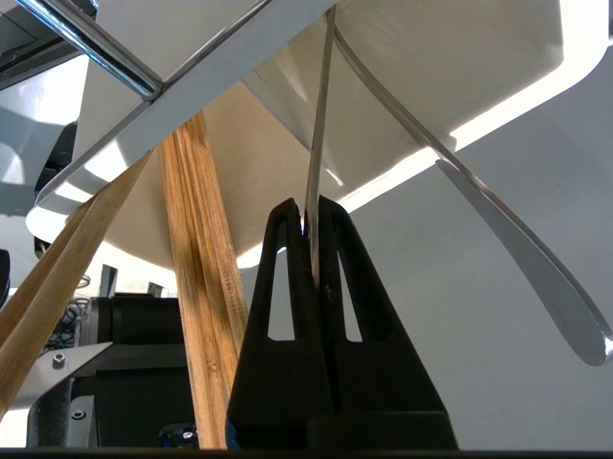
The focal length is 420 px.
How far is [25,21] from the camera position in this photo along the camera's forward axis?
0.574m

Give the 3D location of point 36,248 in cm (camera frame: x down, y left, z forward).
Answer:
(2.9, 40.8, 58.7)

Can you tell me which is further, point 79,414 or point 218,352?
point 79,414

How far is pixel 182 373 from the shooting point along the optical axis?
37.6 cm

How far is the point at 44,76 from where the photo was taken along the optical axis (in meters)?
0.400

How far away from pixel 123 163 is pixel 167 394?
303 mm

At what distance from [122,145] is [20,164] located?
1.549ft

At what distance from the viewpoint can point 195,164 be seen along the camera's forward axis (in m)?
0.160

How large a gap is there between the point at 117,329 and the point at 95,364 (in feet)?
0.236

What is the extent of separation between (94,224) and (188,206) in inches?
1.78

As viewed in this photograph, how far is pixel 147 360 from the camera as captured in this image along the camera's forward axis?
14.72 inches

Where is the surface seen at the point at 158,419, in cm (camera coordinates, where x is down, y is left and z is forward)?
(16.0, 12.4, 33.4)

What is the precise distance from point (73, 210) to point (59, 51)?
380 mm

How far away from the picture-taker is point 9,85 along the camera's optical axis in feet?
1.333

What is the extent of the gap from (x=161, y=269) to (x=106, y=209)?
4.6 cm

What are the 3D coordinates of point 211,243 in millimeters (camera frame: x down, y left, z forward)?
(5, 34, 146)

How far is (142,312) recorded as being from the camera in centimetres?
45.2

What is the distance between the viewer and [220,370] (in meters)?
0.130

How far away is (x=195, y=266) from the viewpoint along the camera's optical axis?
142 millimetres
